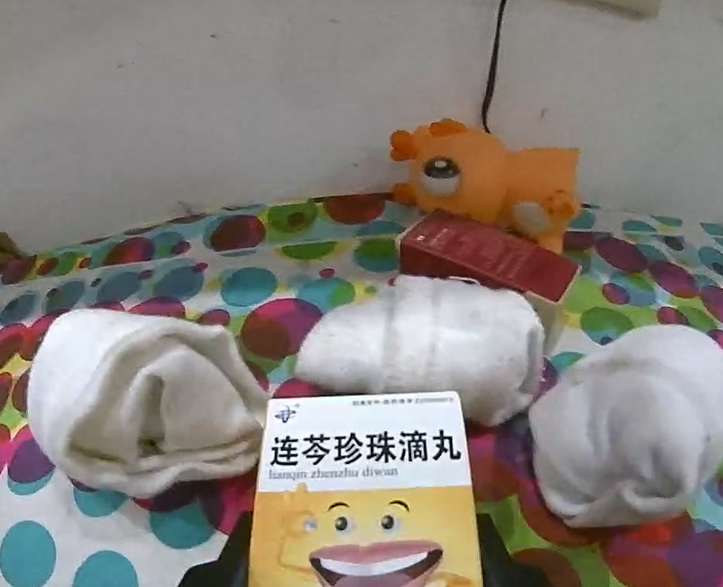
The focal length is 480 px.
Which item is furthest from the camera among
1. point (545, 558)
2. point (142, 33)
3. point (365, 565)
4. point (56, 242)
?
point (56, 242)

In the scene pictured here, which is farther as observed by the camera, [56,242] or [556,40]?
[56,242]

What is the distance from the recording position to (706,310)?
0.179 meters

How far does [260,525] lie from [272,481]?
11 millimetres

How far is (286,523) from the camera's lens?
9.3cm

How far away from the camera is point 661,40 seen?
0.176 m

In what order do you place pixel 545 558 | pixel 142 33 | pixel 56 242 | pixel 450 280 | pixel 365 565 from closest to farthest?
pixel 365 565, pixel 545 558, pixel 450 280, pixel 142 33, pixel 56 242

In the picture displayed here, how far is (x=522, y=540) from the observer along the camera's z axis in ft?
0.370

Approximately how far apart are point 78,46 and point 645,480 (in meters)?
0.276

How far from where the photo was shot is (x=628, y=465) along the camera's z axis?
0.087 m

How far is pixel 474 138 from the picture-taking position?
187 millimetres

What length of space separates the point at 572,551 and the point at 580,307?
0.103 metres

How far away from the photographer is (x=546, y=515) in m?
0.118

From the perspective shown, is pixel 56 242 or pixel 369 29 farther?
pixel 56 242

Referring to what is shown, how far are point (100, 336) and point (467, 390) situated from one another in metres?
0.096

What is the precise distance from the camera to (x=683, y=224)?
0.757 feet

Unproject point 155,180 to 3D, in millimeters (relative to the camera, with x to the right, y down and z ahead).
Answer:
(-109, -65, 237)

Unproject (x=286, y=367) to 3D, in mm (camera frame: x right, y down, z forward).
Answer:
(-26, 26, 165)

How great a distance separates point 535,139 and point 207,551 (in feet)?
0.748

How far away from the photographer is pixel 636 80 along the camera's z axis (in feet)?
0.635

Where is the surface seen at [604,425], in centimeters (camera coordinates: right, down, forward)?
(5.6, 2.8, 9.6)

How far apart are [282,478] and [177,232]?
17.5cm

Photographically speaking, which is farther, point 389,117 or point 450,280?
point 389,117
